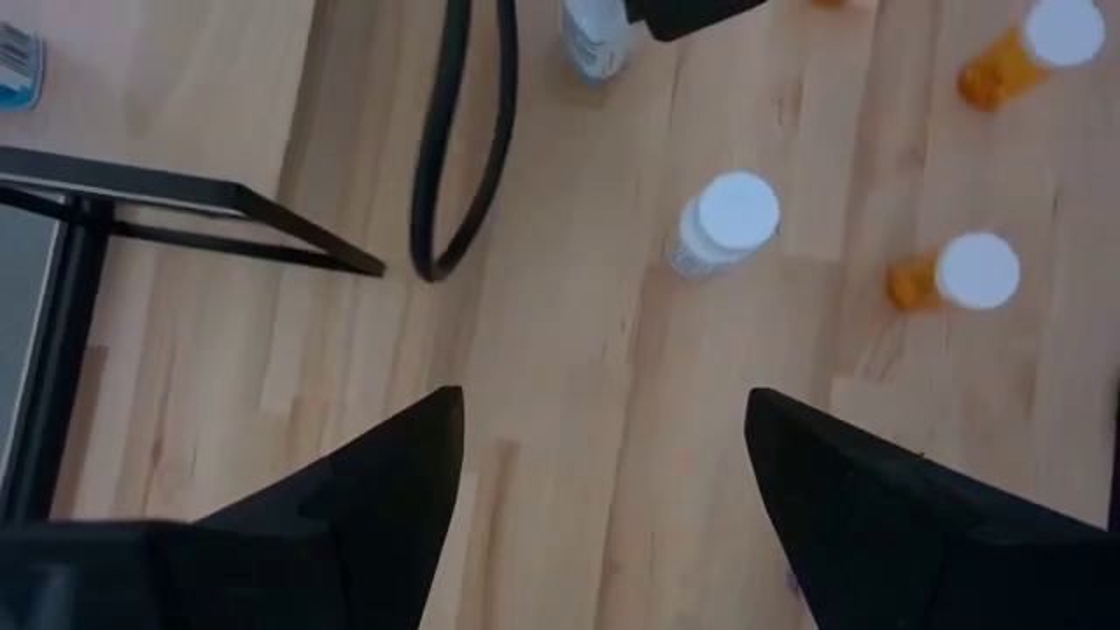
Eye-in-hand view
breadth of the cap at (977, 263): 5 cm
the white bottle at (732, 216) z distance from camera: 31 cm
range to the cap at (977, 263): 33 cm
